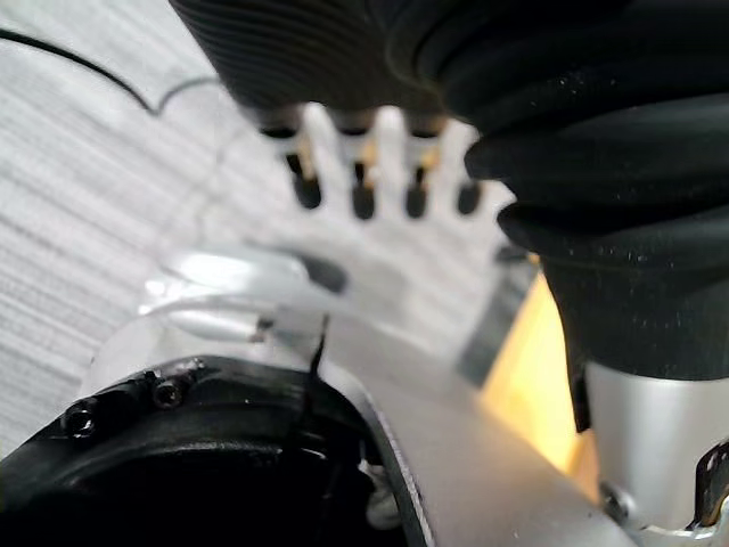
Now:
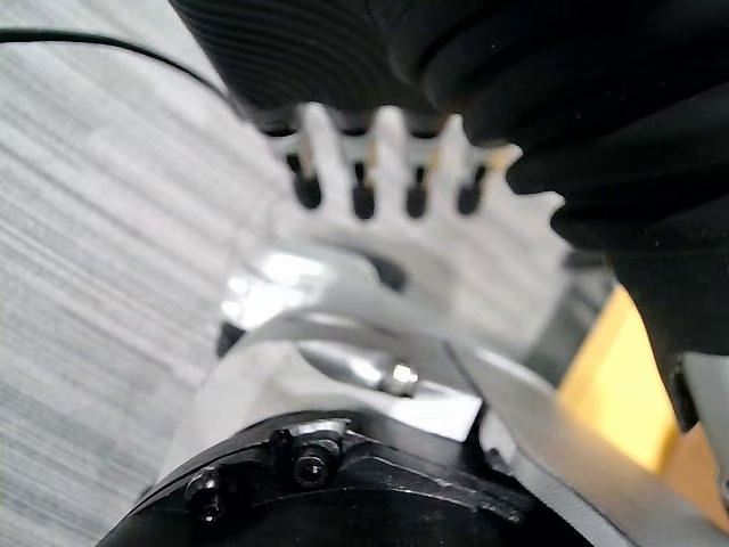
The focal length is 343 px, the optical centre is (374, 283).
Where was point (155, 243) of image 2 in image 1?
[67, 252]
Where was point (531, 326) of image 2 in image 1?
[468, 320]
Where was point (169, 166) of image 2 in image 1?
[80, 170]
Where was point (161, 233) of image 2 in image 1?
[73, 241]
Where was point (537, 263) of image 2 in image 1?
[470, 260]
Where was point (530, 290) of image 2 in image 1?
[465, 285]
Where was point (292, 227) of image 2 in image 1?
[222, 231]
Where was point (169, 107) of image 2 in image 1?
[78, 107]
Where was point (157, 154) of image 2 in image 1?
[66, 157]
